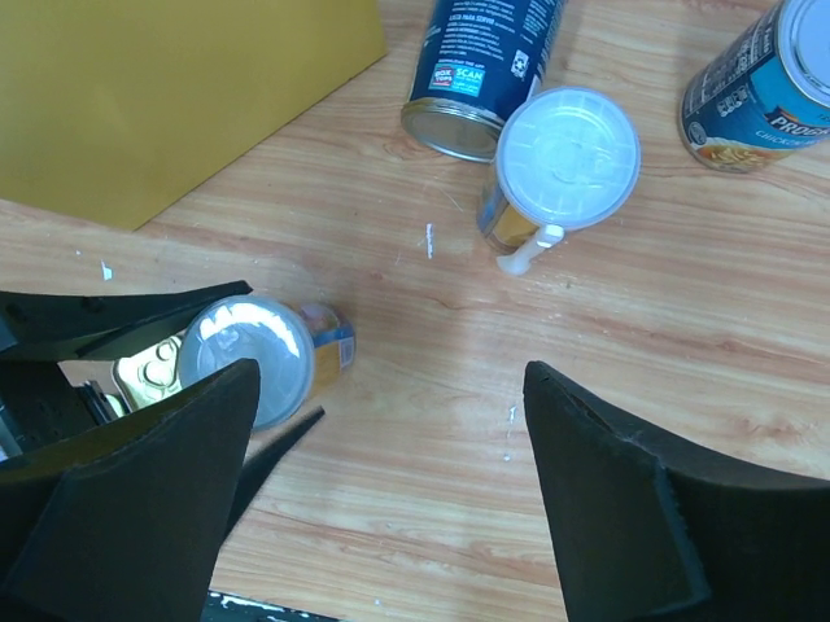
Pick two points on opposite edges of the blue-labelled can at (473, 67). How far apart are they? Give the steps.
Physical size ≈ 7.7 cm
Endpoints: (421, 52), (539, 87)
Size in pixels = √((539 − 421)² + (87 − 52)²) = 123 px
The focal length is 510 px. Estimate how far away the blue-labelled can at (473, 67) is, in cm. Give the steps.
Depth = focal length × physical size / size in pixels = 510 × 7.7 / 123 = 31.9 cm
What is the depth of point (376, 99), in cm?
38.2
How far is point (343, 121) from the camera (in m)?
0.38
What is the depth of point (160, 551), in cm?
9.3
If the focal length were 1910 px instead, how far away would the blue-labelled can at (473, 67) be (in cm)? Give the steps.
Depth = focal length × physical size / size in pixels = 1910 × 7.7 / 123 = 119.6 cm
